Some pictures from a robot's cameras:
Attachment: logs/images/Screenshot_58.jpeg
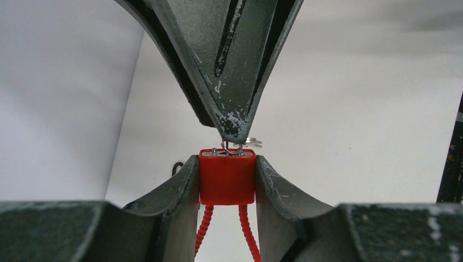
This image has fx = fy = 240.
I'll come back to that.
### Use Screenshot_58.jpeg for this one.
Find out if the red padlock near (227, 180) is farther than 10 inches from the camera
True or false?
False

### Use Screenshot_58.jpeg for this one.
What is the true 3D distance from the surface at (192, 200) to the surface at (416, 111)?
14.7 inches

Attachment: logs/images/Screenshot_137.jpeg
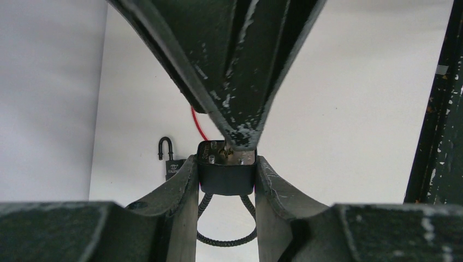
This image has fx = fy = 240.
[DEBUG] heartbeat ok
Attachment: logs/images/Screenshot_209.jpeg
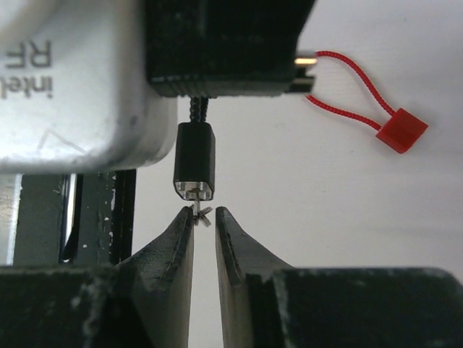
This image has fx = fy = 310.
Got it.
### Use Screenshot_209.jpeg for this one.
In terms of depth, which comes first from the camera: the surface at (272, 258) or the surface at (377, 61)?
The surface at (272, 258)

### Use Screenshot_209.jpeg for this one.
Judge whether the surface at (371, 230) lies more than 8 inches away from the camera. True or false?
True

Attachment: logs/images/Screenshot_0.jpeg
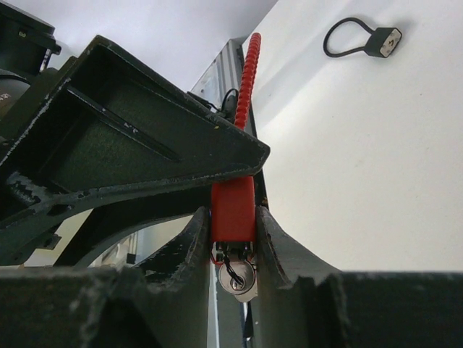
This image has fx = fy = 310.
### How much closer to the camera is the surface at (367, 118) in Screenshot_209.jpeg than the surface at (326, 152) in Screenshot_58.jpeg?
2.4 inches

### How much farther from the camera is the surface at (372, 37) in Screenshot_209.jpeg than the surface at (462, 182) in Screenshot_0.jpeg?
2.9 inches

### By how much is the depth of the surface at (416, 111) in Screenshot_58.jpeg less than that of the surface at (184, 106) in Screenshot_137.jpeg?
6.8 inches

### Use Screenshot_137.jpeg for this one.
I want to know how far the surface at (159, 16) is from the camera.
2.6 inches

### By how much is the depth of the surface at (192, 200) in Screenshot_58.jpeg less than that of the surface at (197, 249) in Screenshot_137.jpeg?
16.0 inches

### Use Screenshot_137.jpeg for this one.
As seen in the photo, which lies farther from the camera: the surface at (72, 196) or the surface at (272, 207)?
The surface at (72, 196)

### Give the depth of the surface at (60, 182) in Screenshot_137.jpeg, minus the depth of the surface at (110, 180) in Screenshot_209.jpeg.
9.6 inches

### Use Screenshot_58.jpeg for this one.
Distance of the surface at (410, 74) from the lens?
13.6 inches

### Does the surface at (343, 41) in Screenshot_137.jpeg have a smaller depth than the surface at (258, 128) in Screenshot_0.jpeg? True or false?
True

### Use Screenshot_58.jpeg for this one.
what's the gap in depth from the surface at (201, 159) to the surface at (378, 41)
9.3 inches

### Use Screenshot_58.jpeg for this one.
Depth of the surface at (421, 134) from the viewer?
13.0 inches

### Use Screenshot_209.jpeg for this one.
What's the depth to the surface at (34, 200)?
13.6 inches

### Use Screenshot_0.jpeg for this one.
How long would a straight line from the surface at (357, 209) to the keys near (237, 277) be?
10.6 inches

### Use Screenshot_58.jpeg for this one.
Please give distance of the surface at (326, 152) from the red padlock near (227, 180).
11.8 inches

